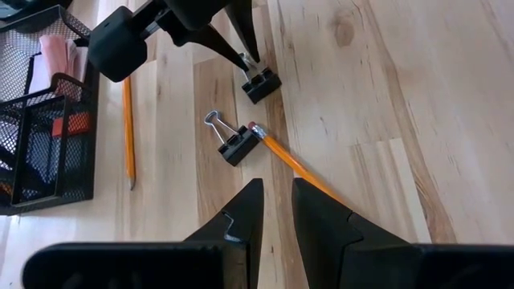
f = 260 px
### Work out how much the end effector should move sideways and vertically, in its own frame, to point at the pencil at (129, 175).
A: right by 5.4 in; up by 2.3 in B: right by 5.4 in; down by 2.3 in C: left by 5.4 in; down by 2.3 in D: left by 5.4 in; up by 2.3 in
C

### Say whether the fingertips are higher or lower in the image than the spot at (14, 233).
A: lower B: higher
B

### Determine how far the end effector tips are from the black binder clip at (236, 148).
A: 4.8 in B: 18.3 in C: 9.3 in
A

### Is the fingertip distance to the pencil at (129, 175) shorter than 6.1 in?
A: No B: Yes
A

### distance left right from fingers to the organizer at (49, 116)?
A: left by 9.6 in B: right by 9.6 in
A

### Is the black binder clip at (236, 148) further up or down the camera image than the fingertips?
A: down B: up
B

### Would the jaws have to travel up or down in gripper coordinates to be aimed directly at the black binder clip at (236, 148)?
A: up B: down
B

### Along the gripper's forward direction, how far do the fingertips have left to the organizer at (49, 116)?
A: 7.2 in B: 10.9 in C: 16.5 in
A

